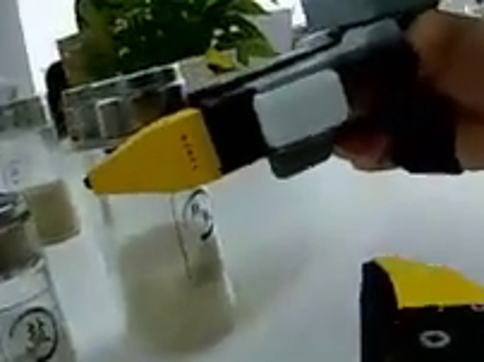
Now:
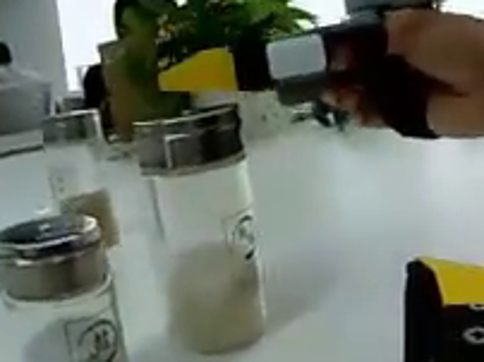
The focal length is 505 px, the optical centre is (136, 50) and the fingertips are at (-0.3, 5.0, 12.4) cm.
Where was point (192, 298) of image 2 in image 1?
[146, 289]
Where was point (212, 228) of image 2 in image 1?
[160, 208]
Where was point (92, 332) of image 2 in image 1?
[24, 321]
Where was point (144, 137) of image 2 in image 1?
[76, 105]
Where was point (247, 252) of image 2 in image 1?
[204, 232]
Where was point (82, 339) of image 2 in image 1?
[14, 329]
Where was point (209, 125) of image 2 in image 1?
[145, 86]
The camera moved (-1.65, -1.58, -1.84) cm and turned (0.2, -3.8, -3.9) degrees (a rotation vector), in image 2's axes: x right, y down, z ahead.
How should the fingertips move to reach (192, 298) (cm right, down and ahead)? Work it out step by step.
Same point in image 1: (146, 289)
Lens distortion: too large to triangulate
Depth ≈ 22.1 cm
Right of the camera ≈ 2.7 cm
Down from the camera ≈ 11.9 cm
Offset = (right, down, depth) - fingertips = (2.7, 11.9, 22.1) - (-0.3, 5.0, 12.4) = (3.0, 6.9, 9.7) cm
Is that point where the fingertips would close? no
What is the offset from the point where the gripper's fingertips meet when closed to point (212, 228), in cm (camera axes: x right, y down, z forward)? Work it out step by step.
Same point in image 1: (160, 208)
Lens distortion: too large to triangulate
Depth ≈ 21.9 cm
Right of the camera ≈ 3.5 cm
Down from the camera ≈ 8.2 cm
Offset = (right, down, depth) - fingertips = (3.5, 8.2, 21.9) - (-0.3, 5.0, 12.4) = (3.8, 3.2, 9.5) cm
Is that point where the fingertips would close? no
